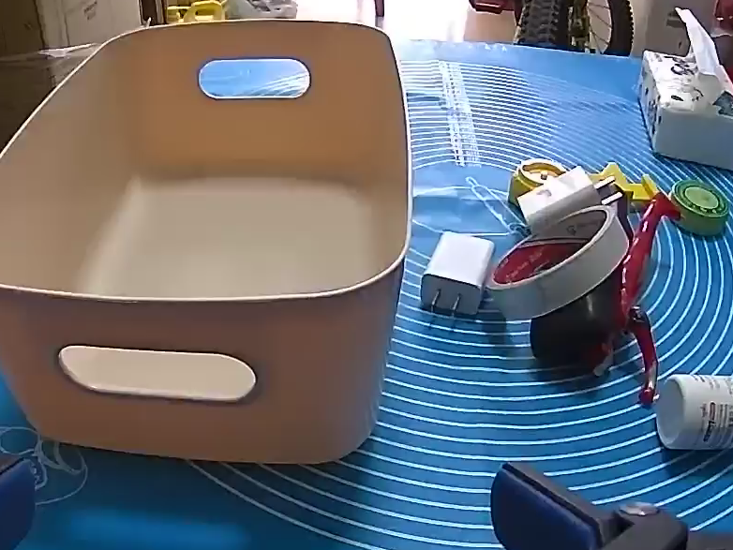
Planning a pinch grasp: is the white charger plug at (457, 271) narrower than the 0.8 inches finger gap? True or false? False.
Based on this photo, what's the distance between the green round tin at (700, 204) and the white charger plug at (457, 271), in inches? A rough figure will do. 9 inches.
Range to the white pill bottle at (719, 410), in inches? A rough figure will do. 11 inches.
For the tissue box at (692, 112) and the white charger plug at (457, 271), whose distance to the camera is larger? The tissue box.
